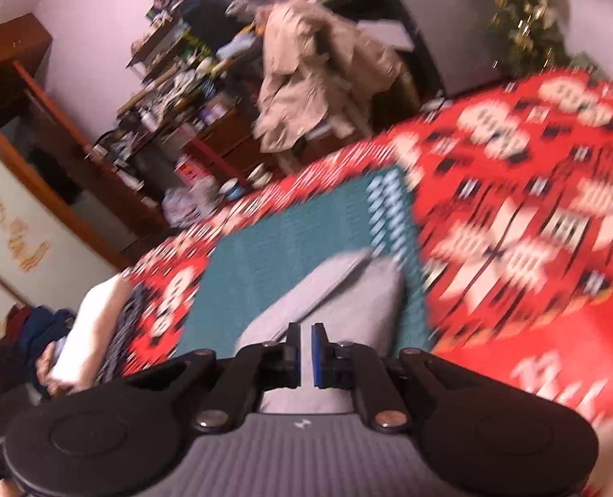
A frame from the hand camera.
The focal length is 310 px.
[request] How far is the surface at (80, 161) from where the picture was taken?
A) 2.14 m B) 5.32 m C) 3.37 m D) 1.36 m
[reply] A
[request] Please tell me the depth of the surface at (216, 41) as seen from the camera.
A) 2.31 m B) 1.30 m
[reply] B
[request] Quick check: how far is the surface at (86, 168) from the surface at (216, 41)?
A) 1.82 m B) 1.09 m C) 0.39 m D) 0.65 m
[reply] A
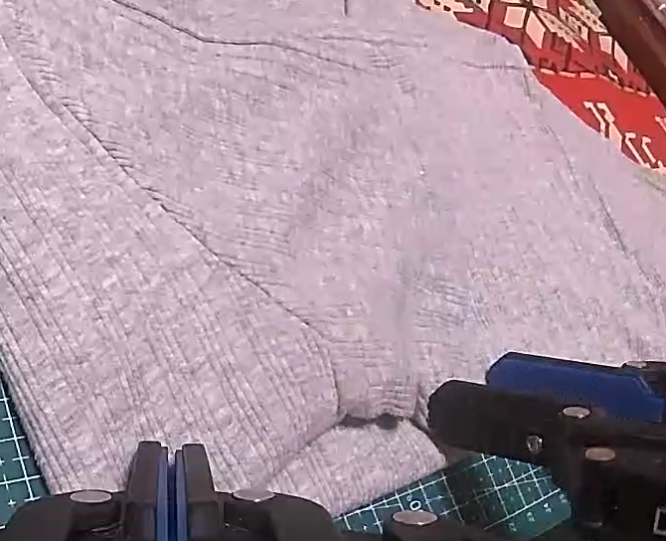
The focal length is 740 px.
[request] How far is the surface at (391, 23) from where the picture was taken?
A) 0.33 m B) 0.54 m
[reply] A
[request] Please tell me the depth of the surface at (345, 125) as seen from the camera.
A) 0.26 m B) 0.13 m
[reply] A
[request] Quick check: how far is the surface at (439, 202) from the surface at (261, 265)?
A) 0.18 m B) 0.09 m
[reply] B
